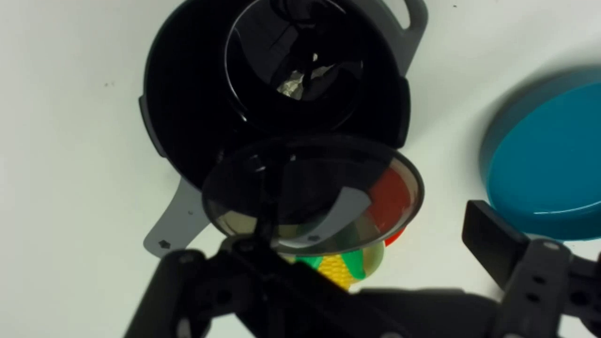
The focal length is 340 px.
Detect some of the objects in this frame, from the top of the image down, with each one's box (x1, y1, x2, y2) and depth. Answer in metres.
1. black pot: [140, 0, 427, 254]; 0.220 m
2. blue bowl: [480, 69, 601, 240]; 0.227 m

